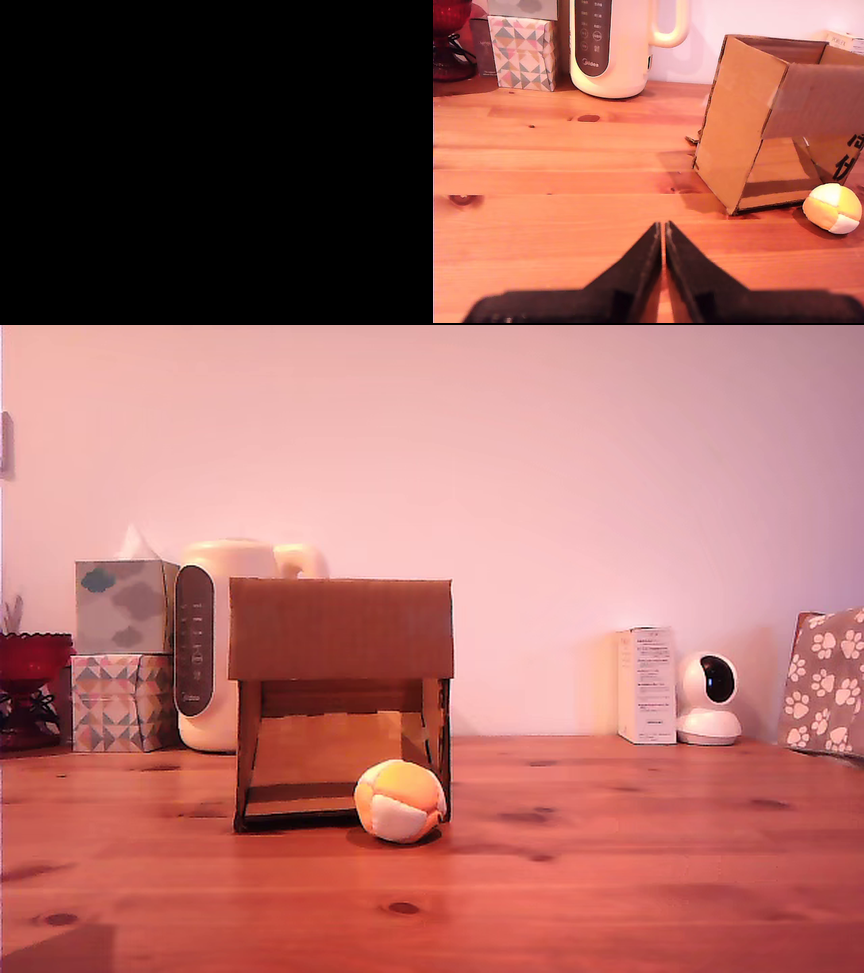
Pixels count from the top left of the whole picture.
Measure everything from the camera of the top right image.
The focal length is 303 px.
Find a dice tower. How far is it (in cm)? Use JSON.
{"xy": [739, 128], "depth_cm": 30.2}
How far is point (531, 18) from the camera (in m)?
0.523
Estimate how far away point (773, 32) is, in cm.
68.7
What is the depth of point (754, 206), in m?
0.343
